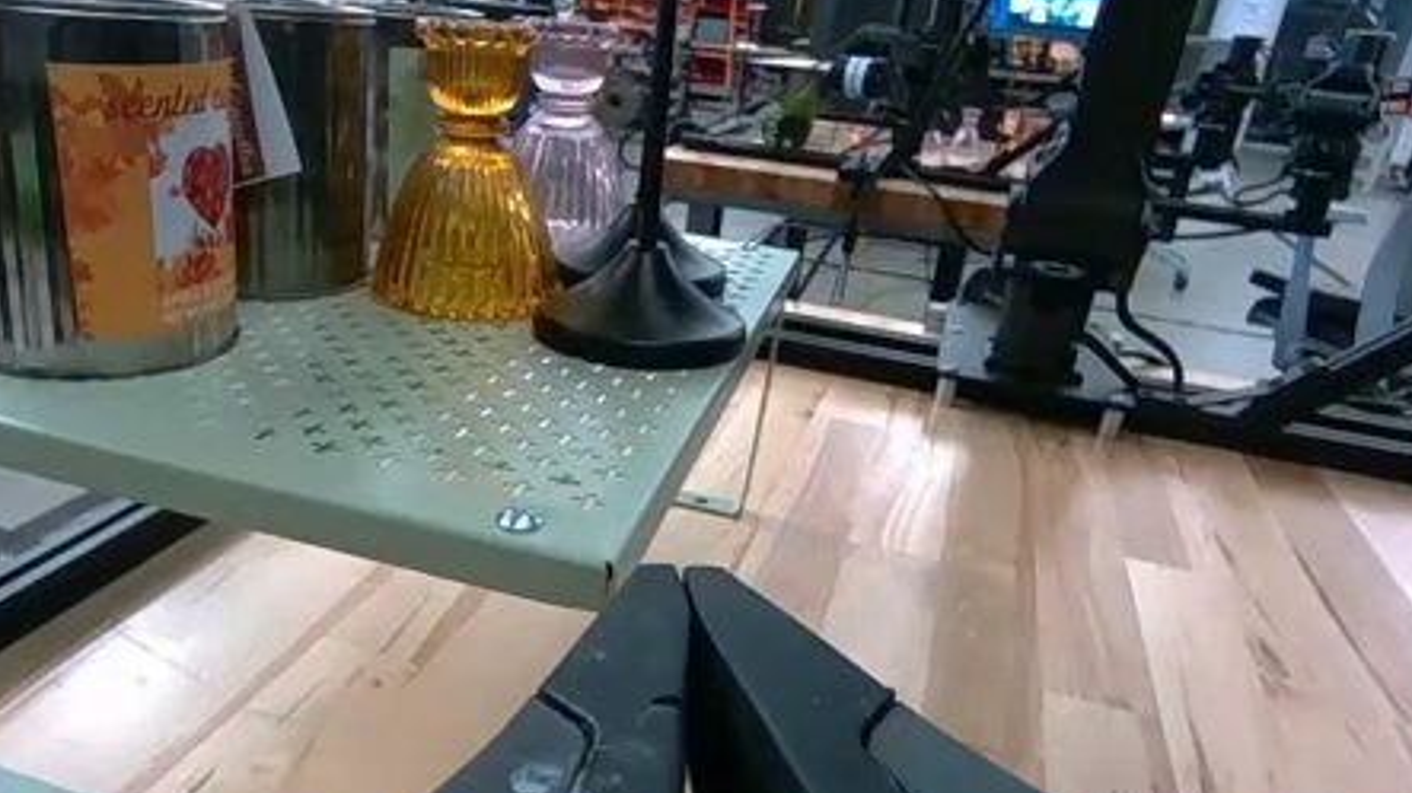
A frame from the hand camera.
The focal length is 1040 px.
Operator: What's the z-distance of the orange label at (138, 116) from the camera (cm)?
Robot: 24.7
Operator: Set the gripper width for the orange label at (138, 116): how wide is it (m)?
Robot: 0.043
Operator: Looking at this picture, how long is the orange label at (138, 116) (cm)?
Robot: 6.5
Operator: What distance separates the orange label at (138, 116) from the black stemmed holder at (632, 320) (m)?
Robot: 0.142
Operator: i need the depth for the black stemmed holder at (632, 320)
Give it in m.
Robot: 0.308
